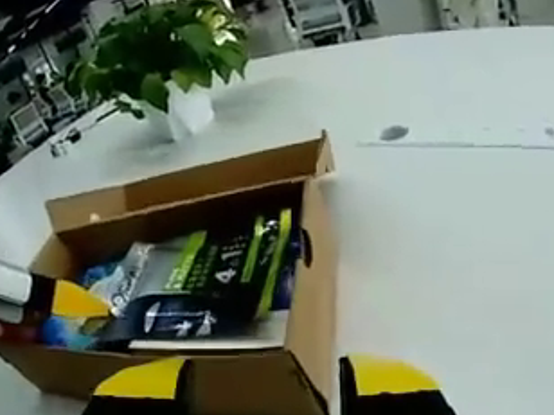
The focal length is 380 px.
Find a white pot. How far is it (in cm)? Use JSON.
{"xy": [187, 115], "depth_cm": 75.5}
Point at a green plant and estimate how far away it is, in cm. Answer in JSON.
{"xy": [187, 40], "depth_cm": 61.2}
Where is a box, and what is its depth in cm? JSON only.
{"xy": [285, 381], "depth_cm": 18.4}
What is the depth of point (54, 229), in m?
0.379
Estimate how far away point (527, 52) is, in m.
0.568
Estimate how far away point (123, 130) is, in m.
1.074
